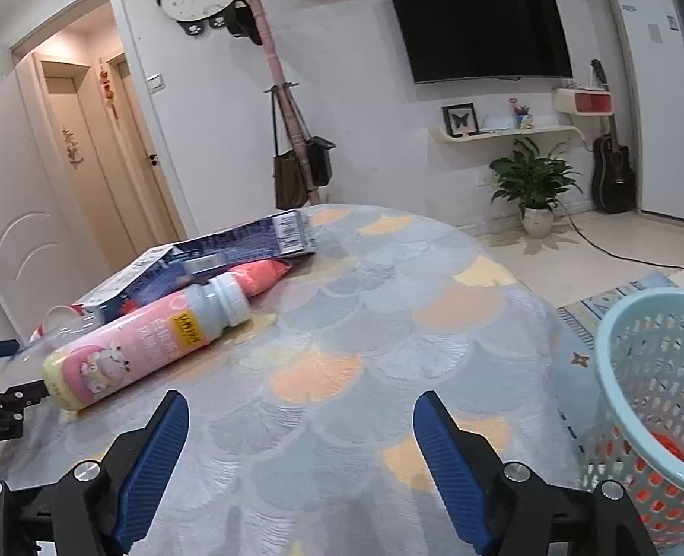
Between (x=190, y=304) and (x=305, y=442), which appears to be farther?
(x=190, y=304)

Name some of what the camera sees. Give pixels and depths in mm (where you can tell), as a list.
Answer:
- round table (364,301): 271 mm
- guitar (613,159)
- blue carton (239,248): 326 mm
- pink bottle (145,349): 227 mm
- potted plant (536,183): 1720 mm
- coat rack (293,117): 1465 mm

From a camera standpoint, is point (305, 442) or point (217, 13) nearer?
point (305, 442)

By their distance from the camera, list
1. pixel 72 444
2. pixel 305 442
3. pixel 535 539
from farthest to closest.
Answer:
pixel 72 444 → pixel 305 442 → pixel 535 539

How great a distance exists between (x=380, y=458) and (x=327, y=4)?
6.414ft

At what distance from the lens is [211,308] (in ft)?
0.821

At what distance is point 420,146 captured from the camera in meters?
1.812

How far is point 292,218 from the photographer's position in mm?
320

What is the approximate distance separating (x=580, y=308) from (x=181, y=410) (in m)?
0.835

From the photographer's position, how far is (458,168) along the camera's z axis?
188.3 cm

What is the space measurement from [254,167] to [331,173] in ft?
1.362

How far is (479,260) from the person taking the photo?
0.282 metres

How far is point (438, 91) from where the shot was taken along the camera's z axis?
1.703 metres

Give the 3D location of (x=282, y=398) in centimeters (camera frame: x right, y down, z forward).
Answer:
(-3.3, 6.9, 20.1)

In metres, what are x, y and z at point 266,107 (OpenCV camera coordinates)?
(-0.351, -0.847, 1.648)

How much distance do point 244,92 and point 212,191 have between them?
546 millimetres

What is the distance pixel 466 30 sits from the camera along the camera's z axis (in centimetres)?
151.8

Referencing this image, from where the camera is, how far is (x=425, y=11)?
146.3cm
